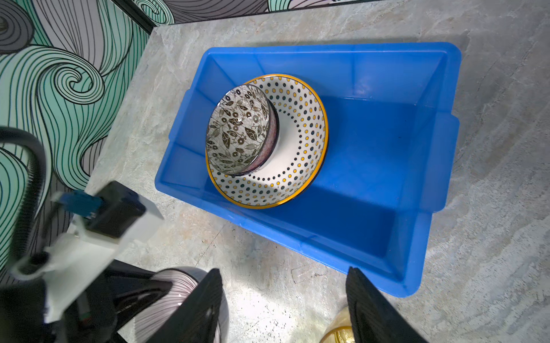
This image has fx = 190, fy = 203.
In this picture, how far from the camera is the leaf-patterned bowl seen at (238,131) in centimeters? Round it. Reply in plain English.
Looks like 31 centimetres.
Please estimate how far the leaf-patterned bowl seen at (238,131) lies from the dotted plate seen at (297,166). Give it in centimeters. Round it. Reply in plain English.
Roughly 11 centimetres in a straight line.
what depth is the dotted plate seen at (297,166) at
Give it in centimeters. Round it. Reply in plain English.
The dotted plate seen at (297,166) sits about 30 centimetres away.
